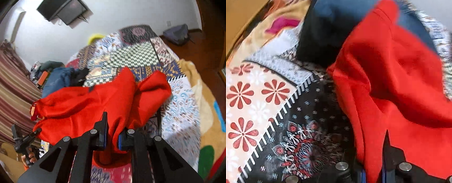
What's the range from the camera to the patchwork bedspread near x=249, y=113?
18.7 centimeters
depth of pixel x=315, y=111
24.0 centimeters
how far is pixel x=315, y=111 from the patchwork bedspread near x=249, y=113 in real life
9.6 centimeters
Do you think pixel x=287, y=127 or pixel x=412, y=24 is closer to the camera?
pixel x=287, y=127
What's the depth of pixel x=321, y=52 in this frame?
27.1 centimeters
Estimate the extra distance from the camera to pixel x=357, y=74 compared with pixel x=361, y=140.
3.2 centimeters
